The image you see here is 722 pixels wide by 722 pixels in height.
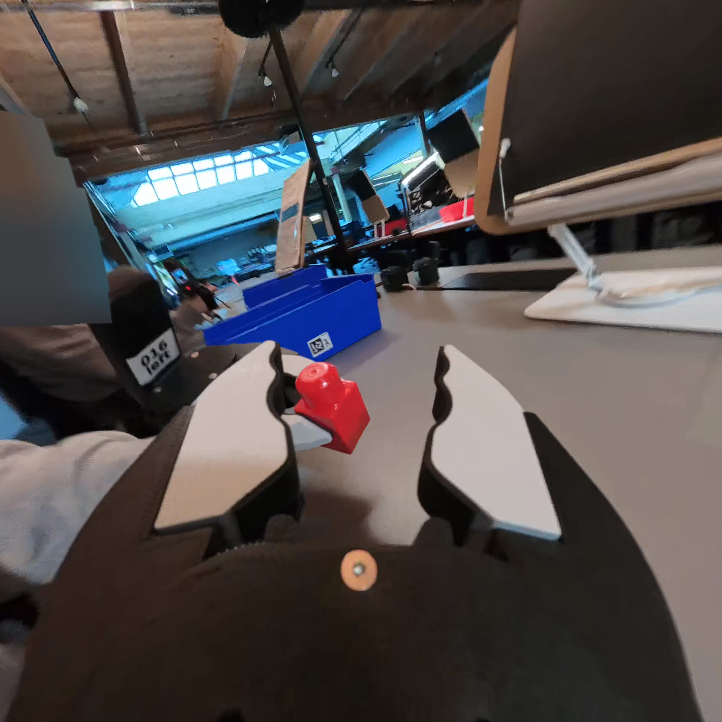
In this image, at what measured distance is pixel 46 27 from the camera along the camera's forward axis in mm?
2822

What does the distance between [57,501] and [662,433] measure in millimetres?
465

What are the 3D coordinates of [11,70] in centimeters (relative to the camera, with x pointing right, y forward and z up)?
(-358.0, 310.2, 297.5)

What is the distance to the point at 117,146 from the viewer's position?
15.158 ft

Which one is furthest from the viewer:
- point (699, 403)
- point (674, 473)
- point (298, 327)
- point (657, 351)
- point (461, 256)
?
point (461, 256)

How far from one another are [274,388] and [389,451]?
19.7cm

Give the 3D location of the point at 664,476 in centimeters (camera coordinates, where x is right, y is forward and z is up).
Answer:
(18.2, 18.1, -6.9)

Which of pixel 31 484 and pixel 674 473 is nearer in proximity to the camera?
pixel 674 473

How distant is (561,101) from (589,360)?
0.272 m

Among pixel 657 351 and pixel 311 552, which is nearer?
pixel 311 552

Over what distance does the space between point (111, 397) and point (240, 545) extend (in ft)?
3.587

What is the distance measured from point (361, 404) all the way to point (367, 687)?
0.163m

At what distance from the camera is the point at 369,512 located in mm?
223

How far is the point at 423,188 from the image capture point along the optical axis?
2.618 metres

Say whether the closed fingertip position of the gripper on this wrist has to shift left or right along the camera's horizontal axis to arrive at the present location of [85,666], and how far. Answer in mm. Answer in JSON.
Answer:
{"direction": "left", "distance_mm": 38}

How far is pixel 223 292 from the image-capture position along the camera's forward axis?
5.351ft

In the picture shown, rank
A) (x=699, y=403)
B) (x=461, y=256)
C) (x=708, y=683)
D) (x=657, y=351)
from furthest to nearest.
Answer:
(x=461, y=256)
(x=657, y=351)
(x=699, y=403)
(x=708, y=683)

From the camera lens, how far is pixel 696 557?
0.144m

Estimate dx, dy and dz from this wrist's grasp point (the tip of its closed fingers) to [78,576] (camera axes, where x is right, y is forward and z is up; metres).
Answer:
(-0.048, -0.093, -0.044)

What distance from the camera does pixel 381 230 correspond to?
290.3 centimetres

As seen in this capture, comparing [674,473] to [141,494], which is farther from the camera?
[674,473]

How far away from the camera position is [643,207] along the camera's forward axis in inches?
10.64

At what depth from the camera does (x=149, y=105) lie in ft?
14.311

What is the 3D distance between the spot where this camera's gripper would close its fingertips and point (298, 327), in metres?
0.346

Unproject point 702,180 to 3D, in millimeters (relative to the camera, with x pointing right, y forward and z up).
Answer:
(259, 230, 137)

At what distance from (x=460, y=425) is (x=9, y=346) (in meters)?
1.149

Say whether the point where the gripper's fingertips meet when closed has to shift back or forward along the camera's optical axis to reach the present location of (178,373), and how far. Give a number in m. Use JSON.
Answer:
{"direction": "forward", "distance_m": 0.091}
